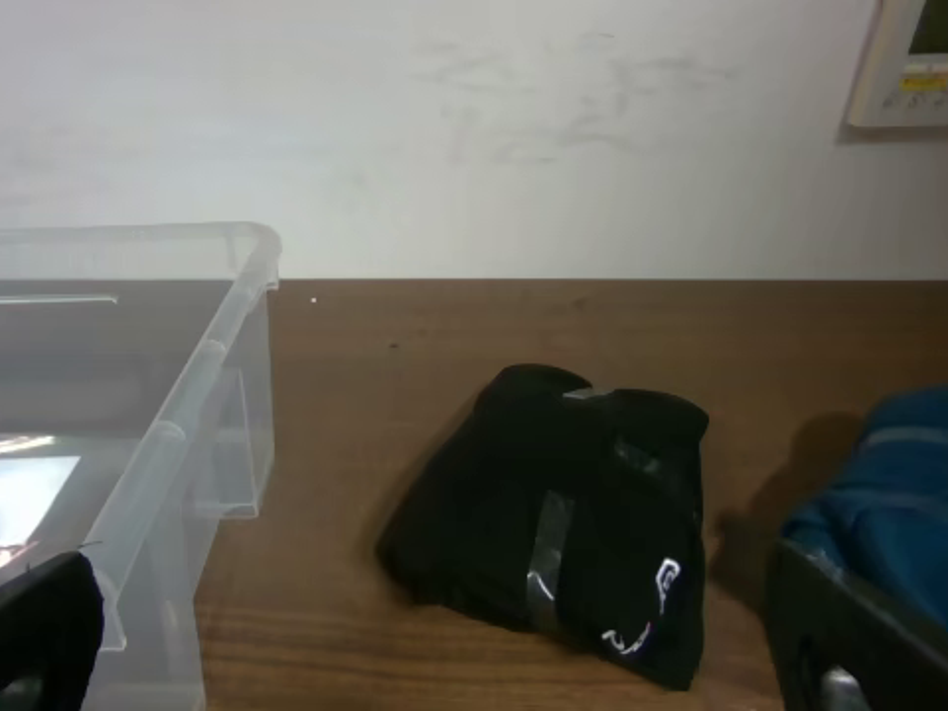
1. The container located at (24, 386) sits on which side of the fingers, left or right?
Left
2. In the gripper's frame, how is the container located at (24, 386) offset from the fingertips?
Left 0.236 m, down 0.111 m and forward 0.277 m
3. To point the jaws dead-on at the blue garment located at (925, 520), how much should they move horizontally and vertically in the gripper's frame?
Right 0.216 m and down 0.101 m
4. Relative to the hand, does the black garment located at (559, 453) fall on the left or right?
Right
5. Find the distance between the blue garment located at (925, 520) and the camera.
0.263 m
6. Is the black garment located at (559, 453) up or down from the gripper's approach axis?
Down
